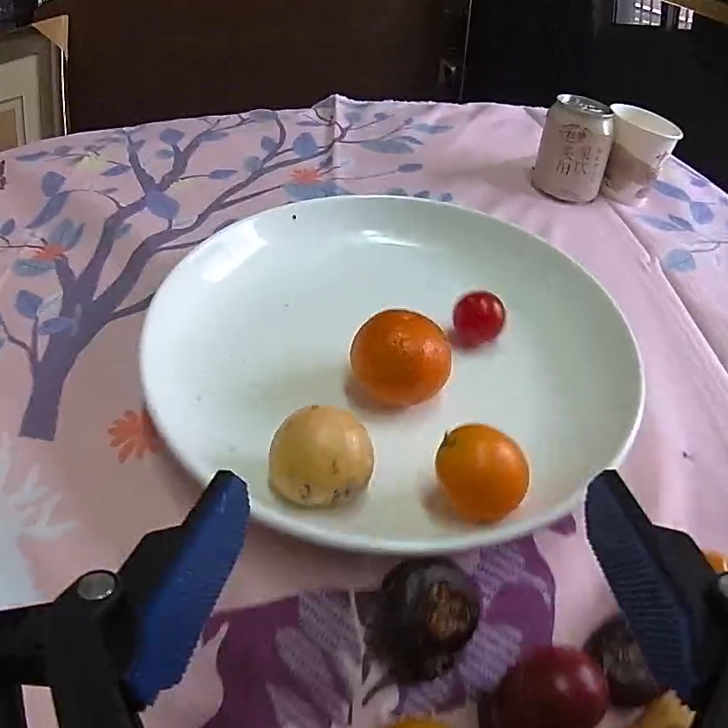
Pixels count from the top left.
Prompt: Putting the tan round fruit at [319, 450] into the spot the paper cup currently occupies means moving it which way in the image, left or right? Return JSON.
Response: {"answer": "right"}

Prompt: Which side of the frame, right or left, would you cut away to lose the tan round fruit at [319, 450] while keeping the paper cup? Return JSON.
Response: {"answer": "left"}

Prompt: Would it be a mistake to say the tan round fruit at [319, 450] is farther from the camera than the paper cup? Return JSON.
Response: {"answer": "yes"}

